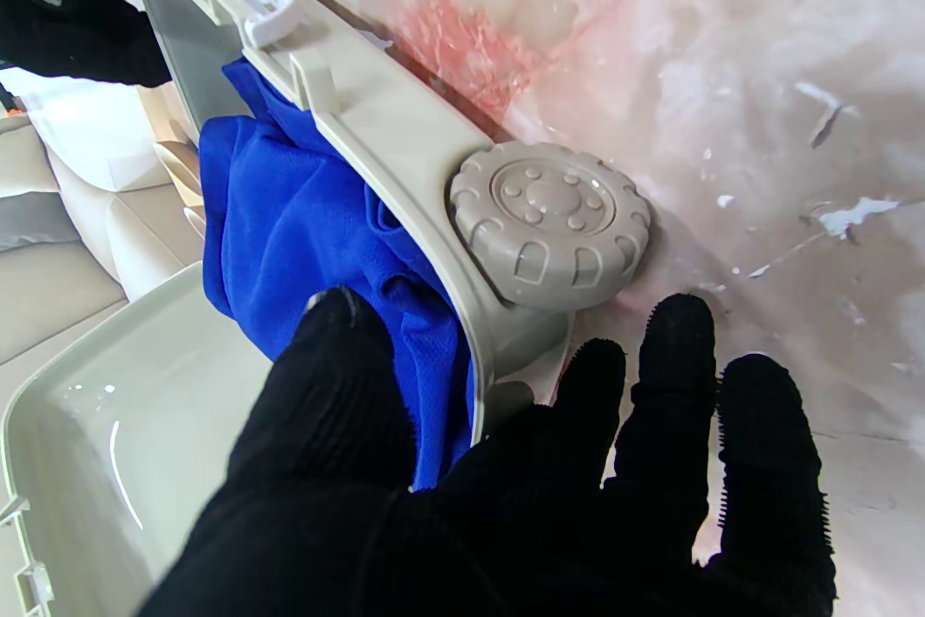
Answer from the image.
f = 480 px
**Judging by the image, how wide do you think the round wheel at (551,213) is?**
About 52 millimeters

